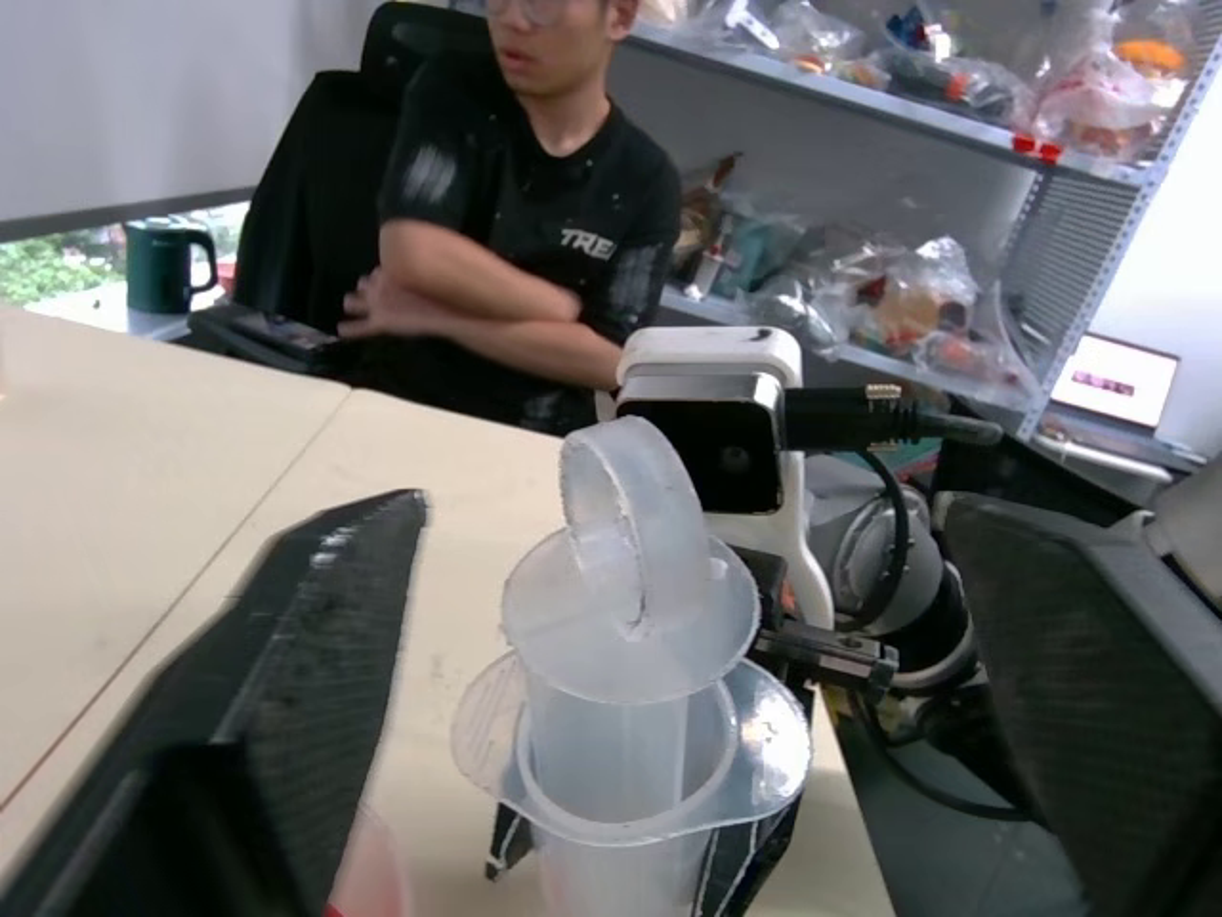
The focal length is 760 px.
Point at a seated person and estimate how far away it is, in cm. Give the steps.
Pixel: (516, 232)
Opposite edges: (389, 162), (675, 243)
Apparent span = √((675 − 389)² + (243 − 162)²) = 297 px
Physical span ≈ 37.6 cm
Distance = focal length × physical span / apparent span = 760 × 37.6 / 297 = 96.2 cm
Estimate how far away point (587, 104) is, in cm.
91.4
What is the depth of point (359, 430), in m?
0.603
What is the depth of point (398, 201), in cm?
91.4
